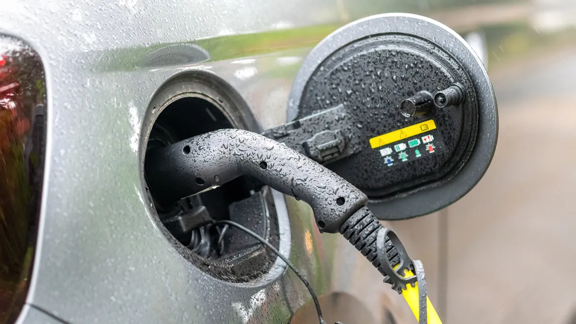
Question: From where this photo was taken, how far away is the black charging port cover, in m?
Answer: 0.610

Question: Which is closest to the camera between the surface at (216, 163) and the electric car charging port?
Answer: surface at (216, 163)

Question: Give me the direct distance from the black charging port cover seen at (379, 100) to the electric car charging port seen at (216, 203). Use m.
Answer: 0.180

